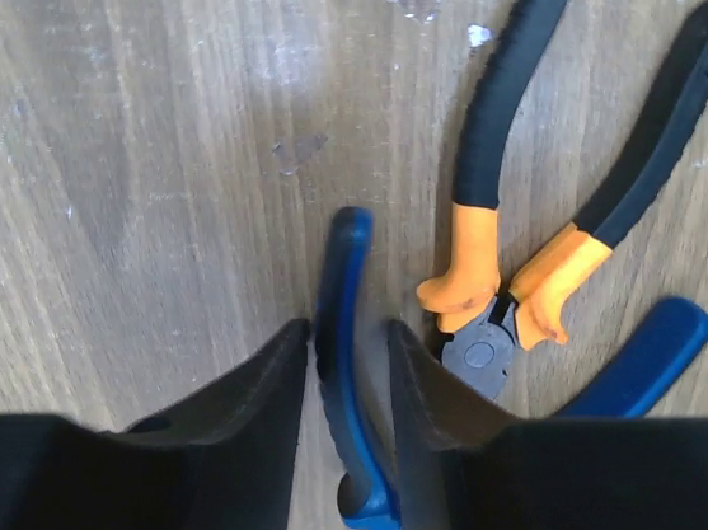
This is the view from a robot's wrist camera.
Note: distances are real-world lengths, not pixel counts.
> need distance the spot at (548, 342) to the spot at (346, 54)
10.3 centimetres
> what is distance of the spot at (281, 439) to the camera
9.8 centimetres
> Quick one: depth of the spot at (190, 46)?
11.8 centimetres
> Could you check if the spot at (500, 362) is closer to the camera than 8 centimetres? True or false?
false
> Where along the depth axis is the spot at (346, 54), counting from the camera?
11.9 centimetres
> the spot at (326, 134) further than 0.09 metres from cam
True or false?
true
